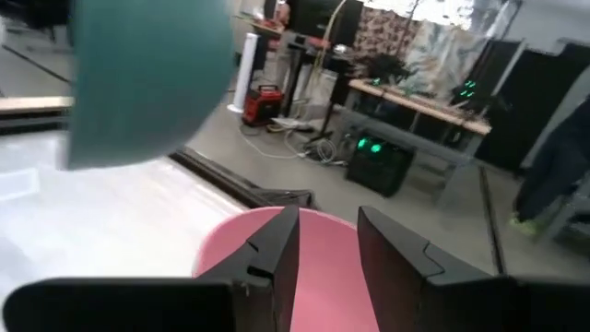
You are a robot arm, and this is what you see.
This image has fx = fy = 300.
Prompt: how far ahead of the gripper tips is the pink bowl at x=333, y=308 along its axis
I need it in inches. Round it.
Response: Roughly 5 inches

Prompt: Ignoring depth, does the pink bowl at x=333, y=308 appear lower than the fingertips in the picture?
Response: Yes

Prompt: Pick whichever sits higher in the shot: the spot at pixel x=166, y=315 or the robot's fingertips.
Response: The robot's fingertips

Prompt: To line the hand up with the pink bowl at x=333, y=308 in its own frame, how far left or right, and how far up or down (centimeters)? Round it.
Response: 2 centimeters to the right, 16 centimeters down

